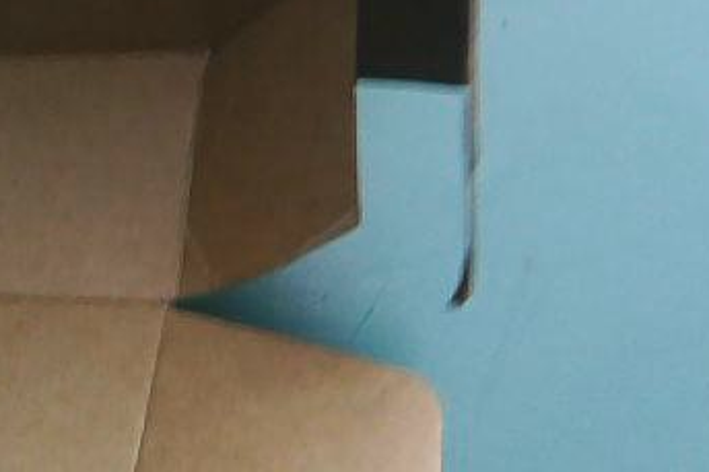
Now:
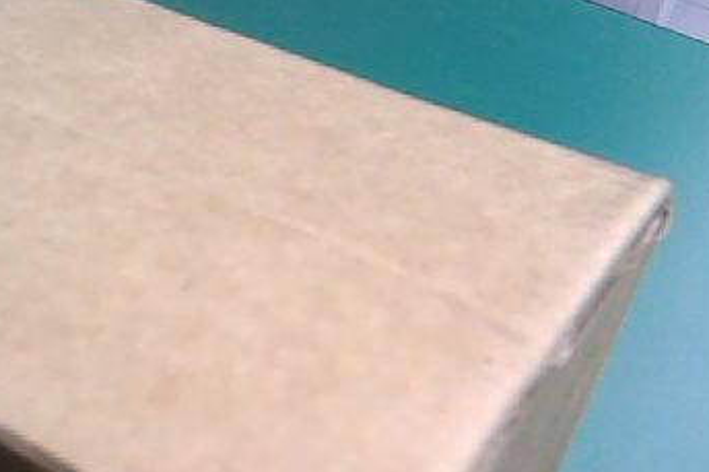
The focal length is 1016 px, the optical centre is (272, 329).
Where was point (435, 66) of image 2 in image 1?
out of view
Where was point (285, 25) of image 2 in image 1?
out of view
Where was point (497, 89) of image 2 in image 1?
out of view
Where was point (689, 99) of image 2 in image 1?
out of view
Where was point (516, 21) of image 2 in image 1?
out of view
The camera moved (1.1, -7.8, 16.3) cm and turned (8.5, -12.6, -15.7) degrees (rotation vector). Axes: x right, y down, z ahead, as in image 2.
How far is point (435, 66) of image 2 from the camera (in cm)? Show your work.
Same point in image 1: out of view, so can't triangulate
Depth ~ 50.4 cm
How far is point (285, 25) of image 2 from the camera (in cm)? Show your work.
Same point in image 1: out of view, so can't triangulate
Depth ~ 52.6 cm
